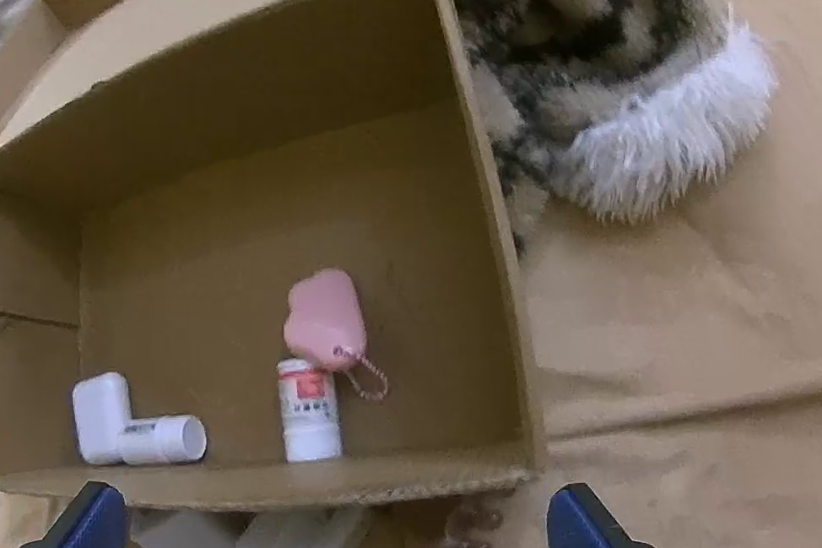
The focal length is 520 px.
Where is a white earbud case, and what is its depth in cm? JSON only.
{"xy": [99, 405], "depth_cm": 28.6}
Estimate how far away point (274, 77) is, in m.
0.217
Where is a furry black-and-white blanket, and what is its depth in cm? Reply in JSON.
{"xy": [591, 45], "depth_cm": 24.5}
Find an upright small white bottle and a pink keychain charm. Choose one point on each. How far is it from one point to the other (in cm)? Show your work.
Upright small white bottle: at (310, 409), depth ≈ 23.3 cm
Pink keychain charm: at (325, 328), depth ≈ 23.1 cm
Gap across the image ≈ 3.7 cm
Depth gap = 23.3 - 23.1 = 0.2 cm
Straight-line distance = √(gap across the image² + depth gap²) = √(3.7² + 0.2²) = 3.7 cm
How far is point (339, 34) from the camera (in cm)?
19.0
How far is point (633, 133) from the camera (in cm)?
20.4
